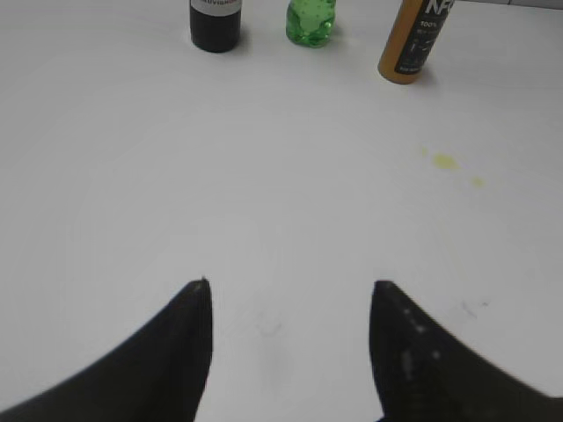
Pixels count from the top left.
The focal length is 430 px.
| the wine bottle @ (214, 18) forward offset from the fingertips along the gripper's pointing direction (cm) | 40.6 |
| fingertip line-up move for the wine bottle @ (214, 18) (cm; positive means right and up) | [-8.0, 9.1] |
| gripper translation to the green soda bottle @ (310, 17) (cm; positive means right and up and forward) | [2.5, 9.3, 43.6] |
